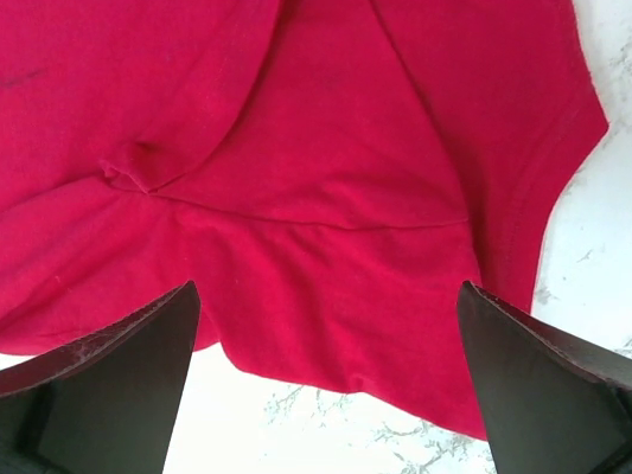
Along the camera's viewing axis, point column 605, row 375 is 7.6 cm out.
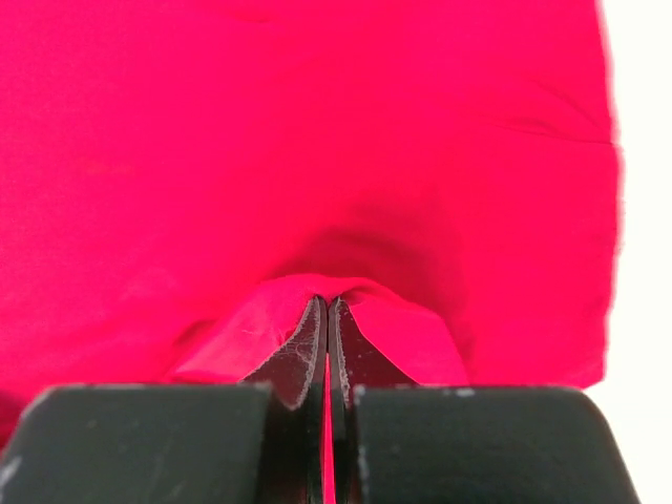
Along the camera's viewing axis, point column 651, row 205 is 23.3 cm out.
